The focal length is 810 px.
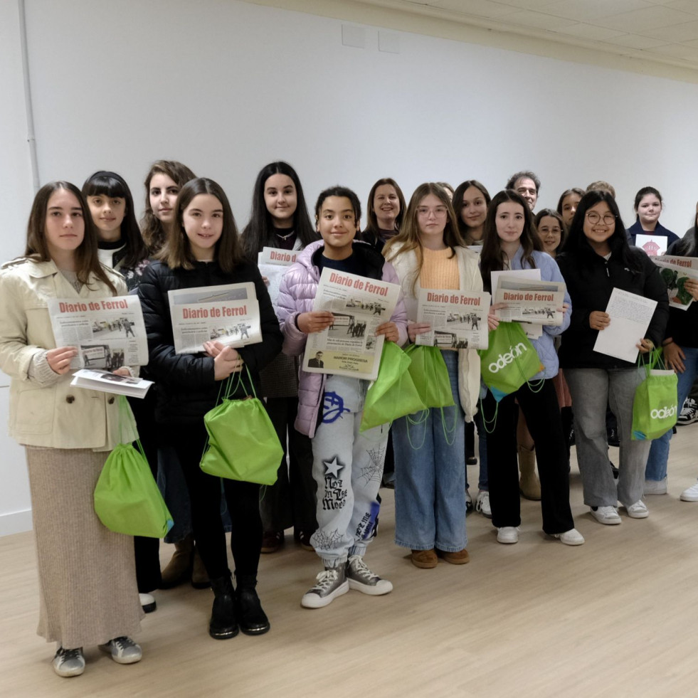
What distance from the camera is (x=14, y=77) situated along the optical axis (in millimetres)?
3941

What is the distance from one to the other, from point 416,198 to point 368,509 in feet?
4.18

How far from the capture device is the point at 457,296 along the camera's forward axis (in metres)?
3.23

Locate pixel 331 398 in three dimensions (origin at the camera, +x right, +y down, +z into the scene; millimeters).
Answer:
(-67, 185, 3045)

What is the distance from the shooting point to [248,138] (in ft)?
16.1

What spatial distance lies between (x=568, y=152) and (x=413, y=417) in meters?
4.60

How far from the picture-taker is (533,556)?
3.59m

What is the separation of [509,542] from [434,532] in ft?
1.54

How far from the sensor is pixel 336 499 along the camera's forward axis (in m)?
3.08

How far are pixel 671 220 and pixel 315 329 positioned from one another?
6481 mm

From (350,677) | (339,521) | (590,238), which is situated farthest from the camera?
(590,238)

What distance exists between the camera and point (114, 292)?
8.72 ft

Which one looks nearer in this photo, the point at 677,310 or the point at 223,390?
the point at 223,390

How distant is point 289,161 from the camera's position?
16.9 ft

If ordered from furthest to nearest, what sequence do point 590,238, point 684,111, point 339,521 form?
point 684,111, point 590,238, point 339,521

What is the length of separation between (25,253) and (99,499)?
0.82 metres

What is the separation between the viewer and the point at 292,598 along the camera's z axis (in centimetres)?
320

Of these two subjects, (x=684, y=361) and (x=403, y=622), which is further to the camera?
(x=684, y=361)

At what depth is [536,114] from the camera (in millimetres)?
6789

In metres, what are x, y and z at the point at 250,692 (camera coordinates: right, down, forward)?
(-0.30, 1.05, 2.48)

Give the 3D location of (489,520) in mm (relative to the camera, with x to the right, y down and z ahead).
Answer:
(718, 875, 4129)

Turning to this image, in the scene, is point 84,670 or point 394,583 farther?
point 394,583

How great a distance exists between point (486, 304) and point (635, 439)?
1240 mm
